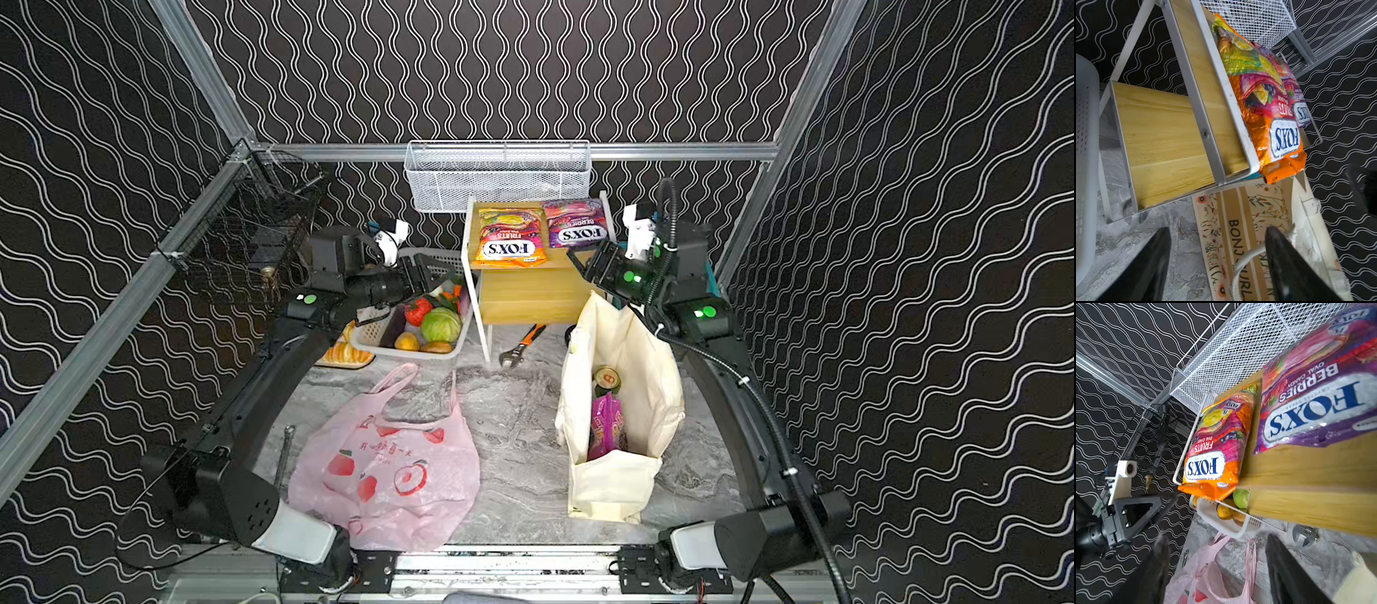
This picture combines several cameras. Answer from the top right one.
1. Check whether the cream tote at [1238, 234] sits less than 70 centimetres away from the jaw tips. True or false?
True.
